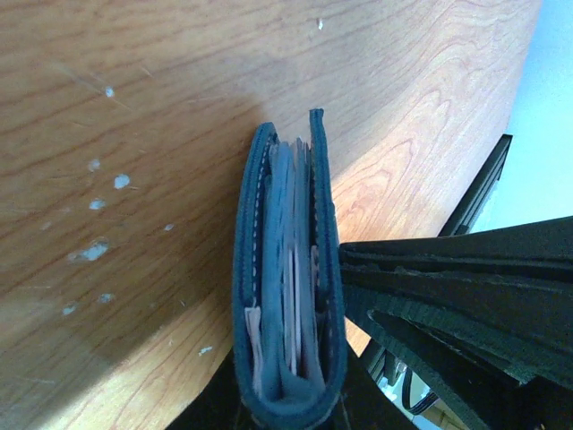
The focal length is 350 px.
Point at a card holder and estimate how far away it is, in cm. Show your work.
Pixel: (289, 349)
Endpoints: (234, 273), (338, 267)
Size in pixels = sqrt((338 - 234)^2 + (273 - 267)^2) = 104 px
Real size ≈ 2.1 cm
Distance = focal length * real size / size in pixels = 350 * 2.1 / 104 = 7.1 cm
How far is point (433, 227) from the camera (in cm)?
31.3
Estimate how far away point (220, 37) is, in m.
0.078
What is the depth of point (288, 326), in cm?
6.8
